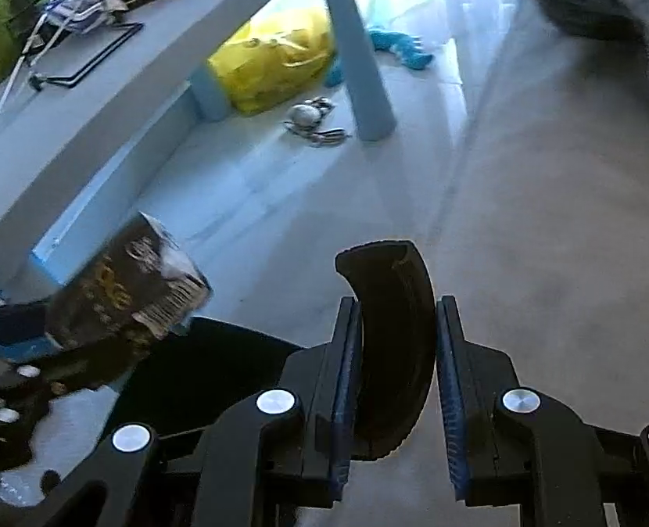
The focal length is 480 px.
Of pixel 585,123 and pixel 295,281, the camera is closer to pixel 585,123.
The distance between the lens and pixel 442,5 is 123 centimetres.
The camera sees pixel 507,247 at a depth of 21 centimetres.
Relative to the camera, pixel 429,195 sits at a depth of 83 centimetres.
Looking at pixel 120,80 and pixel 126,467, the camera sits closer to pixel 126,467.
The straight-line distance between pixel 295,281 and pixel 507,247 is 61 centimetres.
